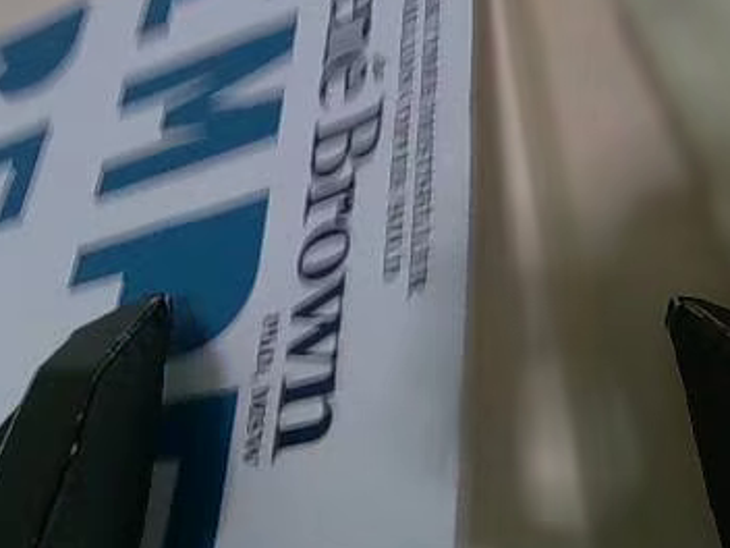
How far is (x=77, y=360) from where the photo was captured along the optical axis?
8.7cm

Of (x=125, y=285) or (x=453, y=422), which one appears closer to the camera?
(x=453, y=422)

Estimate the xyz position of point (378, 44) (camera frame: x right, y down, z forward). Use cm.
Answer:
(0.2, -3.7, 13.5)

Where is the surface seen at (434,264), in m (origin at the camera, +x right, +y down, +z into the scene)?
(0.009, -0.001, 0.110)

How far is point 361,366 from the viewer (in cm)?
10.5

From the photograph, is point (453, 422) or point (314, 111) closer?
point (453, 422)

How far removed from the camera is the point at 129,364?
0.296ft

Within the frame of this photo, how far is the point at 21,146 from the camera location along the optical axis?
0.564 ft

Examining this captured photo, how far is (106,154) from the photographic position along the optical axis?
0.16 m

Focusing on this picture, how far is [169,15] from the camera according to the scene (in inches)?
6.70

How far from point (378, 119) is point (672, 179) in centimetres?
4.3

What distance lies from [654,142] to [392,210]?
0.04 metres

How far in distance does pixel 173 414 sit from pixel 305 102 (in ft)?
0.18

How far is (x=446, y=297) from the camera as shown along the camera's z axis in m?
0.11

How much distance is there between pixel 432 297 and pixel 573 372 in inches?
0.85

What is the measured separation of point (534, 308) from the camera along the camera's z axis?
0.369 feet

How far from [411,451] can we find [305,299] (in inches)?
1.08

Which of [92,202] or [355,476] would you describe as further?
[92,202]

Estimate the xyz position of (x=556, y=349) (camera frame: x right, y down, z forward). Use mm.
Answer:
(25, 10, 112)

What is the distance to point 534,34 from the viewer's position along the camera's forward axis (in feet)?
0.42
